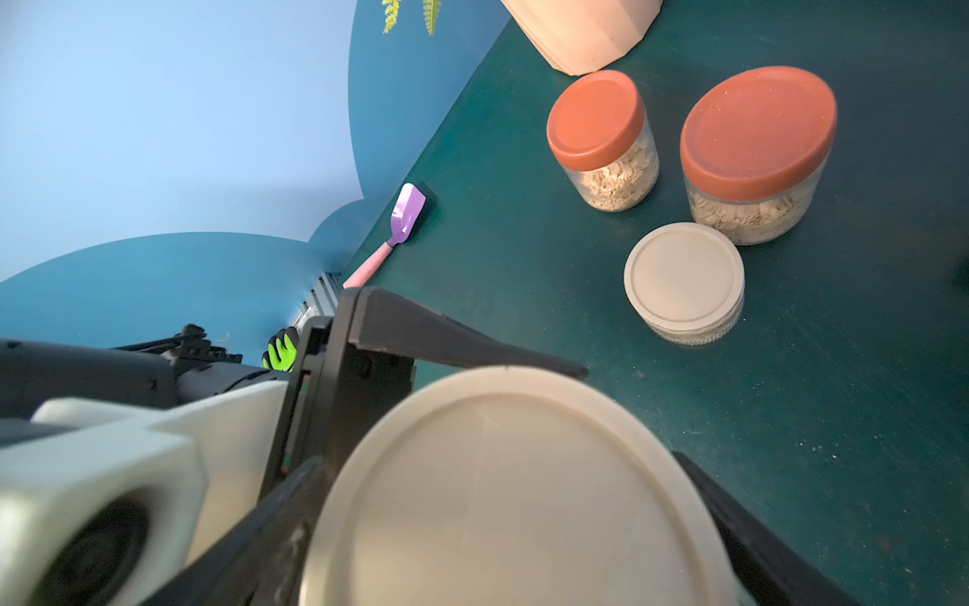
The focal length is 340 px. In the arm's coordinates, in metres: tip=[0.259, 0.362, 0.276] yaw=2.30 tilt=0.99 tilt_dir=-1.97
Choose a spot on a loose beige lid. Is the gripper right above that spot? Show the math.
Loose beige lid: pixel (684, 278)
Spot straight below the gripper: (651, 449)
Offset right in the picture ≈ 0.054 m
Offset up in the picture ≈ 0.113 m
Picture right, in the arm's axes = (cos(yaw), sin(yaw)) = (cos(2.30), sin(2.30)) = (-0.666, 0.746)
Picture up, in the arm's axes = (-sin(yaw), cos(yaw)) = (-0.746, -0.666)
Move = offset right * picture right + offset up * picture up = 0.054 * (-0.666, 0.746) + 0.113 * (-0.746, -0.666) = (-0.120, -0.035) m
New position = tip + move = (0.259, 0.362) + (-0.120, -0.035) = (0.139, 0.327) m
Distance to move = sqrt((-0.120)^2 + (-0.035)^2) = 0.125 m
Lined up (within 0.02 m)? 0.125 >= 0.02, so no
